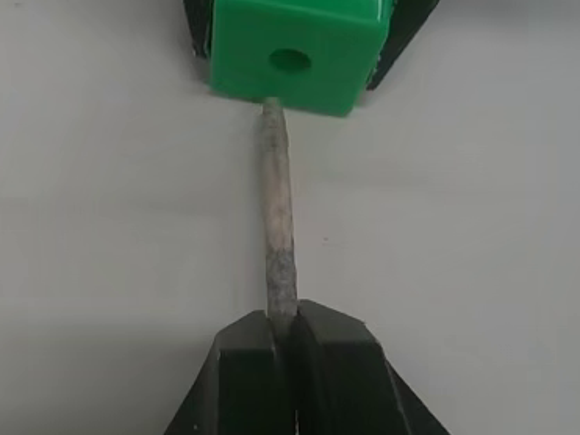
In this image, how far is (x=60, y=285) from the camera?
4.09 inches

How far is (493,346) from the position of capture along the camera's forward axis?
0.358 feet

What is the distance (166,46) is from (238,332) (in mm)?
68

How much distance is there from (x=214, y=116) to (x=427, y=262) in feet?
0.159

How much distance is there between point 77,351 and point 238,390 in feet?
0.146

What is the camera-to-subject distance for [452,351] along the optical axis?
0.353ft

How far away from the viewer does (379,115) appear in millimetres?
125

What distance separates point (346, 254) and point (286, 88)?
0.033m

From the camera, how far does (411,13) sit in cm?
11.2

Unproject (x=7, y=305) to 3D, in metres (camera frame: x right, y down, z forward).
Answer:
(-0.049, 0.015, 0.101)

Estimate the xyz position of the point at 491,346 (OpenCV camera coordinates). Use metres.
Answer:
(0.035, 0.023, 0.109)

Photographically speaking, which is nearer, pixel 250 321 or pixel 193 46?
pixel 250 321

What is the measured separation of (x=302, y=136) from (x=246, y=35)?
23 mm

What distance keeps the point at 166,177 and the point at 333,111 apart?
0.035 meters

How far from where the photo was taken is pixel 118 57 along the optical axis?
0.406 ft

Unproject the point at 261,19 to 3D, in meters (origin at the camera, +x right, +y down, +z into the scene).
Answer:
(-0.005, -0.033, 0.106)

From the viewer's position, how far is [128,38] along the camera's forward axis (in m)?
0.126

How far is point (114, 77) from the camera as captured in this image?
0.122 m

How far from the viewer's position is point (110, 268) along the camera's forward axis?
0.106m

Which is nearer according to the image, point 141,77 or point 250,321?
point 250,321
